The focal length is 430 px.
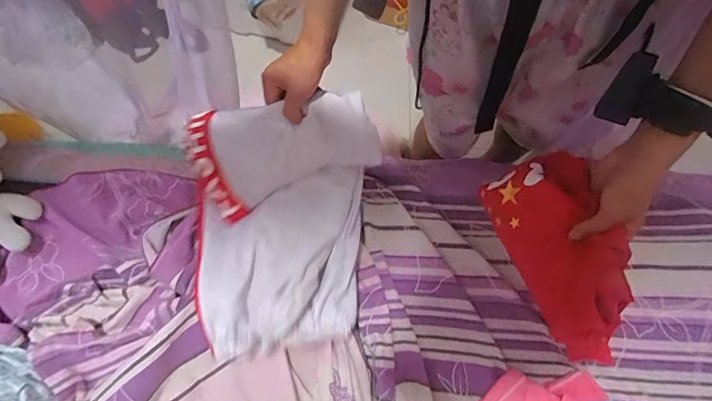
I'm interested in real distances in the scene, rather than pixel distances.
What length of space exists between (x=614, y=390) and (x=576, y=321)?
208mm

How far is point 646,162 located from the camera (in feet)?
1.414

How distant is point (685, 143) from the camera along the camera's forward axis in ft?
1.342

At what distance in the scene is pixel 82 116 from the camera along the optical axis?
4.465 ft

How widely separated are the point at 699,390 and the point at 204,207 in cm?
70.8

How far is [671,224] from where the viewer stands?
2.077ft

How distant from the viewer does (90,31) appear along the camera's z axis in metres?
1.311

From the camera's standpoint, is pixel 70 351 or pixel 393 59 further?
pixel 393 59

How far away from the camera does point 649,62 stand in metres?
0.413

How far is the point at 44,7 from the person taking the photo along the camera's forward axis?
123.2 cm

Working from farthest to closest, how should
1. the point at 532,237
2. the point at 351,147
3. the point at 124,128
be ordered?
1. the point at 124,128
2. the point at 351,147
3. the point at 532,237

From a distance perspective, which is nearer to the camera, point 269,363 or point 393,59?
point 269,363

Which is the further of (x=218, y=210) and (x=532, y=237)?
(x=218, y=210)

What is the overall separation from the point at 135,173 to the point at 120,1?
3.072ft

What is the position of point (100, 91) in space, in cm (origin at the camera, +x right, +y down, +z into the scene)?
(-82.3, -35.2, 137.0)

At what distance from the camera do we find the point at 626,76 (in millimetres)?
427

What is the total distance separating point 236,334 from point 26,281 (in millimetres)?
340

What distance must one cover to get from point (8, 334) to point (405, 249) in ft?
1.844

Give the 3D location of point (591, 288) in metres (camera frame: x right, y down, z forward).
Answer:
(0.249, 0.093, 0.450)

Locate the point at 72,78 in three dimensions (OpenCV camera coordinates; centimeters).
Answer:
(-89.1, -38.4, 133.7)

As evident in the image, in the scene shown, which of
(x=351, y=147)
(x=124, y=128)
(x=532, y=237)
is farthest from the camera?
(x=124, y=128)

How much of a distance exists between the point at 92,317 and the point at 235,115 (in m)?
0.358

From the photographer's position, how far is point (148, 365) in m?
0.537
